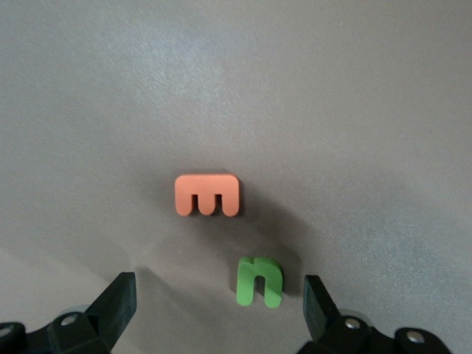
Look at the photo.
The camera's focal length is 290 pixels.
1. What's the hand-relative offset to the small green foam letter at (245, 283) in centimeters? Answer in a sentence.
The move that takes the tool tip to the small green foam letter at (245, 283), in its own frame, is 1.4 cm to the right, 1.1 cm up and 1.7 cm back.
